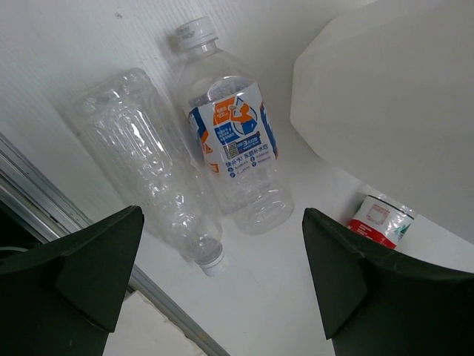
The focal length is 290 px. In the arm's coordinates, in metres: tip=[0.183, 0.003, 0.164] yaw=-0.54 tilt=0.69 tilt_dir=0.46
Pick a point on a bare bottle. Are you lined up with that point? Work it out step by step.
Bare bottle: at (148, 170)
Spot straight below the gripper: (174, 163)
Gap right in the image ≈ -0.023 m
Gap up in the image ≈ -0.003 m
Image right, in the arm's axes = (cos(yaw), sin(yaw)) = (cos(-0.54), sin(-0.54)) = (0.858, -0.514)
Image up, in the arm's axes = (-sin(yaw), cos(yaw)) = (0.514, 0.858)
Move = gap right · image right + gap up · image up = -0.023 · (0.858, -0.514) + (-0.003) · (0.514, 0.858) = (-0.021, 0.009) m
Goal = tip + move = (0.183, 0.003) + (-0.021, 0.009) = (0.162, 0.012) m
Length of the move = √((-0.021)² + 0.009²) = 0.023 m
Lined up (within 0.02 m)? 0.023 ≥ 0.02, so no
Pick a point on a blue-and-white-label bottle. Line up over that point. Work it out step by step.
Blue-and-white-label bottle: at (234, 141)
Spot straight below the gripper: (174, 163)
Gap right in the image ≈ 0.048 m
Gap up in the image ≈ 0.018 m
Image right, in the arm's axes = (cos(yaw), sin(yaw)) = (cos(-0.54), sin(-0.54)) = (0.858, -0.514)
Image up, in the arm's axes = (-sin(yaw), cos(yaw)) = (0.514, 0.858)
Move = gap right · image right + gap up · image up = 0.048 · (0.858, -0.514) + 0.018 · (0.514, 0.858) = (0.050, -0.009) m
Goal = tip + move = (0.183, 0.003) + (0.050, -0.009) = (0.233, -0.006) m
Length of the move = √(0.050² + (-0.009)²) = 0.051 m
Lined up before the move (within 0.02 m)? 0.051 ≥ 0.02, so no
